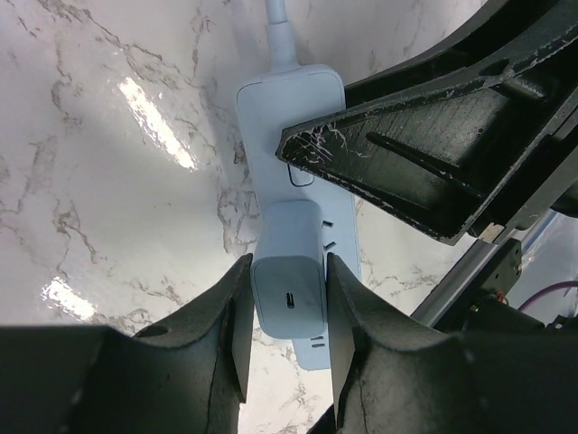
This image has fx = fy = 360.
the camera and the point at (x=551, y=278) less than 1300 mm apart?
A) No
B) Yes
B)
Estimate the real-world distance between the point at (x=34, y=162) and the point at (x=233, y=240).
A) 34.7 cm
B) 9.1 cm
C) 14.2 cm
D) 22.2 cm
B)
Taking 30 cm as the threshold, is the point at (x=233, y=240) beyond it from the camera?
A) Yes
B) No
B)
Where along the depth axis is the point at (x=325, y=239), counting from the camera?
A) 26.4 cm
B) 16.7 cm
B)
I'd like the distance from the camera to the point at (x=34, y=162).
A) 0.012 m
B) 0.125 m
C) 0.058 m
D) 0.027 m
B)
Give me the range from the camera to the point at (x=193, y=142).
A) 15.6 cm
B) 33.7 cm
A)
